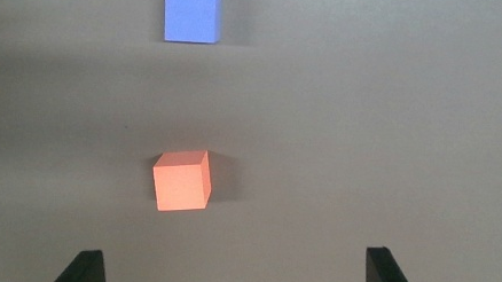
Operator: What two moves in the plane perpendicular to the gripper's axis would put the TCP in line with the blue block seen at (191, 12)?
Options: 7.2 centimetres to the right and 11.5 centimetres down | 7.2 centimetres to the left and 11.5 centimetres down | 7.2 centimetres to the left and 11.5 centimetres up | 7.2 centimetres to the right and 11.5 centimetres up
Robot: 7.2 centimetres to the left and 11.5 centimetres up
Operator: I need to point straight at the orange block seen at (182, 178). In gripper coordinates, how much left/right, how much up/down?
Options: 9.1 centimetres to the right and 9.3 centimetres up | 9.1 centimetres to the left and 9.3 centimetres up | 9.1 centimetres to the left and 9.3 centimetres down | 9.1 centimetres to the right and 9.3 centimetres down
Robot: 9.1 centimetres to the left and 9.3 centimetres down
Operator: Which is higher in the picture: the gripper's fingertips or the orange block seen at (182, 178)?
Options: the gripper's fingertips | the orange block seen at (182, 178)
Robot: the orange block seen at (182, 178)
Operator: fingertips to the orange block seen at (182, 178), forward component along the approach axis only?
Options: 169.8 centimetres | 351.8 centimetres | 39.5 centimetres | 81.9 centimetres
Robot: 39.5 centimetres
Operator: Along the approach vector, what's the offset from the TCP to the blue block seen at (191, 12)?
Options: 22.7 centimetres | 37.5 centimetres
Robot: 37.5 centimetres
